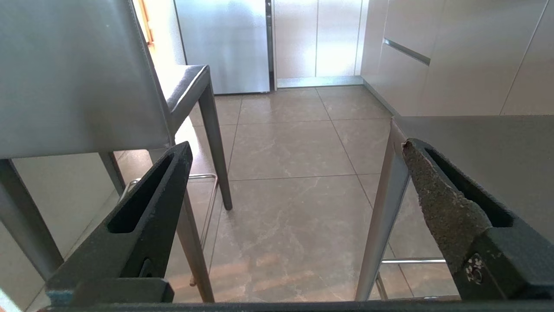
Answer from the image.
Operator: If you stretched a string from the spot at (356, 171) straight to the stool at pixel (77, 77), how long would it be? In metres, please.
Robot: My estimate is 1.121 metres.
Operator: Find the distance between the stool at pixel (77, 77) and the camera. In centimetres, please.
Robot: About 40.4 centimetres from the camera.
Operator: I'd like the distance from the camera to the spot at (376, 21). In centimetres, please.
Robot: 183.2 centimetres.
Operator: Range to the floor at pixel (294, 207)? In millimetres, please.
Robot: 1109 millimetres from the camera.
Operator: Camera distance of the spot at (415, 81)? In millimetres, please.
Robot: Close to 1388 millimetres.
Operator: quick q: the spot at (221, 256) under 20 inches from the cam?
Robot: no
